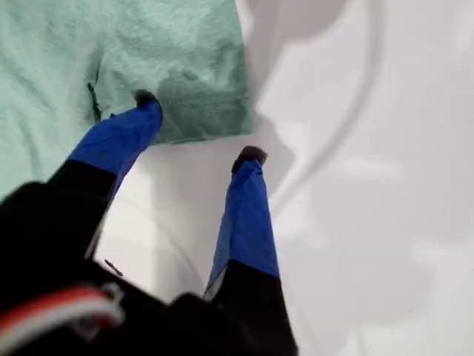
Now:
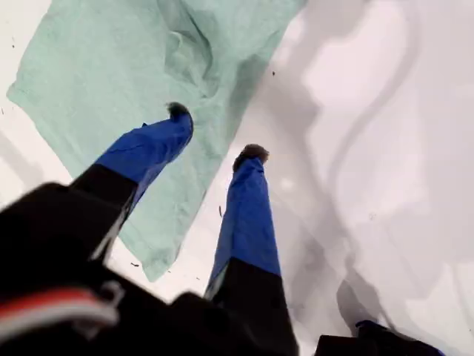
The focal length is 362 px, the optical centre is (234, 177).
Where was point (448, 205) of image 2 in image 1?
[303, 225]
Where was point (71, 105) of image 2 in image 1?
out of view
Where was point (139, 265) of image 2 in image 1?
out of view
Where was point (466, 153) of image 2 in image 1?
[316, 165]
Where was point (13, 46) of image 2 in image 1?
out of view
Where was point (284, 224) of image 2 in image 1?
[132, 251]
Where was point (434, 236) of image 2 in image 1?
[292, 259]
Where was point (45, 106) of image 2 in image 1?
out of view
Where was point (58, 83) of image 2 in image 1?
out of view
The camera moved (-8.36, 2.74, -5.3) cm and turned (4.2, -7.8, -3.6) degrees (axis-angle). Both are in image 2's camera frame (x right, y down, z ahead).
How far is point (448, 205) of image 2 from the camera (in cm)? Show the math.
Match in image 1: (303, 225)
Lens distortion: small
Corrected for the turn = (303, 225) rotated by (-4.2, 7.8, 3.6) degrees = (353, 261)
Disparity in x = 353 - 448 = -95 px
Pixels from centre = 353 - 234 = 119 px
Depth = (focal length * move right - pixels from centre * move ahead) / disparity = (362 * (-8.36) - 119 * (-5.3)) / (-95) = (-3026.32 - (-630.7)) / (-95) = -2395.62 / (-95) = 25.2 cm
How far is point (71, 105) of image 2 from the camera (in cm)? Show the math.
Match in image 1: out of view, so can't triangulate
Depth ≈ 37.1 cm
